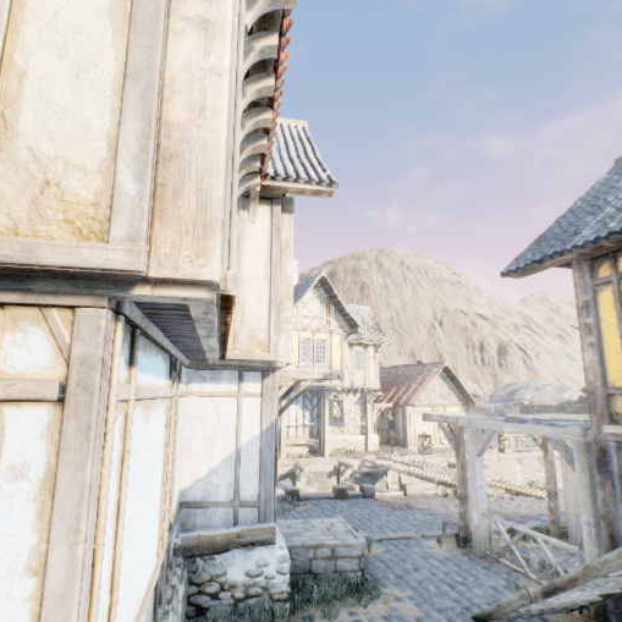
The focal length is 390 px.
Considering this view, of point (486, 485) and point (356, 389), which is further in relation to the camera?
point (356, 389)

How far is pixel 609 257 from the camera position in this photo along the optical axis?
22.2ft

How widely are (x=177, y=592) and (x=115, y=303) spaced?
4.59 meters

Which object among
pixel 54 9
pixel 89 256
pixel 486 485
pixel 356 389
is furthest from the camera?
pixel 356 389

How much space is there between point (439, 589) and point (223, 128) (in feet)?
27.7

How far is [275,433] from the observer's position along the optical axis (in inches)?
266

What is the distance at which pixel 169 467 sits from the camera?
4.42 m

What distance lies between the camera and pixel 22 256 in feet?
5.38

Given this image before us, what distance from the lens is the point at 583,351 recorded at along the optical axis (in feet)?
23.1

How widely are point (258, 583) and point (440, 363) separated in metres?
25.3

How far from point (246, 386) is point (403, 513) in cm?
799

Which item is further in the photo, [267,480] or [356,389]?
[356,389]

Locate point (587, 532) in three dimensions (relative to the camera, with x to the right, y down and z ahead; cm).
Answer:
(456, 371, 679)

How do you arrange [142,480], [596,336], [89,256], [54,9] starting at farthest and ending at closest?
[596,336] > [142,480] > [54,9] > [89,256]

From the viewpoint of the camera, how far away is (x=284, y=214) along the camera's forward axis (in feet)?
23.3

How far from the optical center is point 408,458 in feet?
68.6

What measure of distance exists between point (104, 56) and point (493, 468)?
29029 mm

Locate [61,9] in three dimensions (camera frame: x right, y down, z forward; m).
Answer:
(-1.29, -1.55, 1.97)

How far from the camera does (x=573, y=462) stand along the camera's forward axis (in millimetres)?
7176

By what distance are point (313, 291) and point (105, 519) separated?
787 inches

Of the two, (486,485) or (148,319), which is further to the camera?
(486,485)

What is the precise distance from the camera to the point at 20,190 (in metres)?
1.74

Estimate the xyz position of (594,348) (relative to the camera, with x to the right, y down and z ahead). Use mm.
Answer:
(4646, 647, 6868)
